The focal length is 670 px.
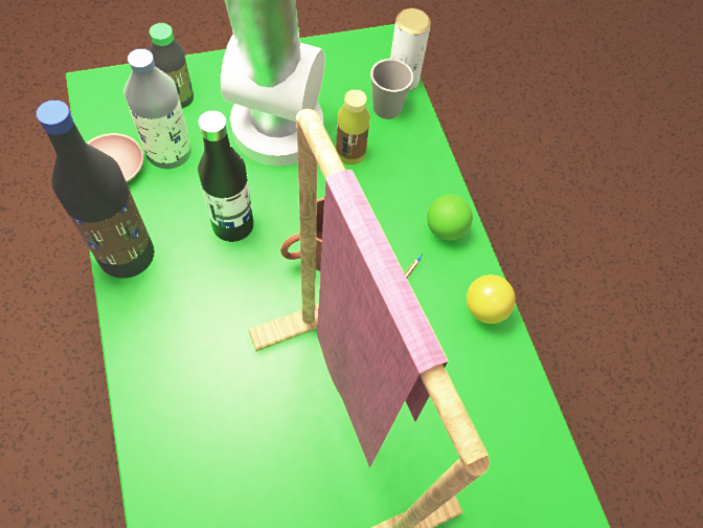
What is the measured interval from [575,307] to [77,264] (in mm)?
1240

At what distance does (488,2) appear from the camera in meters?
2.165

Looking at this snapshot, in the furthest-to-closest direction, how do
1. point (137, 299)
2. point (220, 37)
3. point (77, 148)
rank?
point (220, 37) > point (137, 299) > point (77, 148)

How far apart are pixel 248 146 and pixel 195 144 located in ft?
0.308

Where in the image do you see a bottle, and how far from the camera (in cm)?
(96, 197), 76.6 cm

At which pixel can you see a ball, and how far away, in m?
(491, 299), 0.879 m

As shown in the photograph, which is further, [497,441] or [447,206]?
[447,206]

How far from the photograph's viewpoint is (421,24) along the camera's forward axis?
1.001 m

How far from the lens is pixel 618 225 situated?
1801 millimetres

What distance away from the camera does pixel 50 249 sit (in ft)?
5.498

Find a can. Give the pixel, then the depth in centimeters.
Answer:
[411, 40], 100.7 centimeters

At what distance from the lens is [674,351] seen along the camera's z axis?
1.641m

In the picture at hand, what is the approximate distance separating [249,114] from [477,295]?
1.458 feet

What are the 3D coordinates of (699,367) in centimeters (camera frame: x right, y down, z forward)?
(86.7, 25.7, 162.5)

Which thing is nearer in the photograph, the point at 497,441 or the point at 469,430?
the point at 469,430

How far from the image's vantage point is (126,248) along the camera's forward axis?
2.859 feet

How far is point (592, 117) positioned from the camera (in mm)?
1970

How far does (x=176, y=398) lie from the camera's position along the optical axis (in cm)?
86.2

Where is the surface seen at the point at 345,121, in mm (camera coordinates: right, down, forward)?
(-8, -204, 957)

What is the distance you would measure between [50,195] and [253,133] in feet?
3.141
